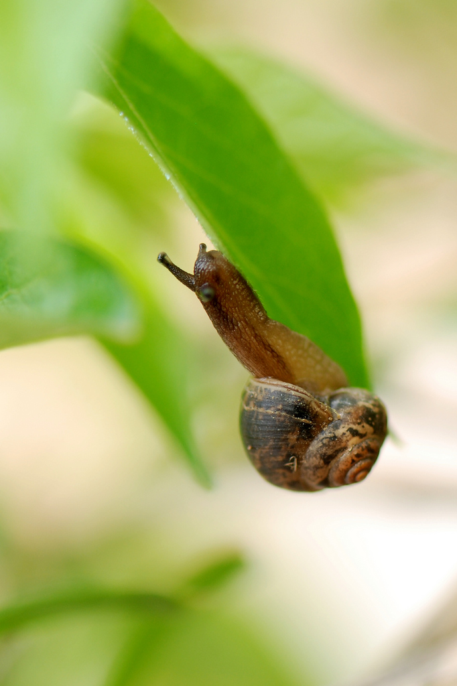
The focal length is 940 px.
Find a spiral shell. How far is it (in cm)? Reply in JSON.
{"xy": [310, 433], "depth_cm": 11.9}
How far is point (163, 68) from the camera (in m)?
0.090
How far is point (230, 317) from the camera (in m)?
0.117
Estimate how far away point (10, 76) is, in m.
0.070
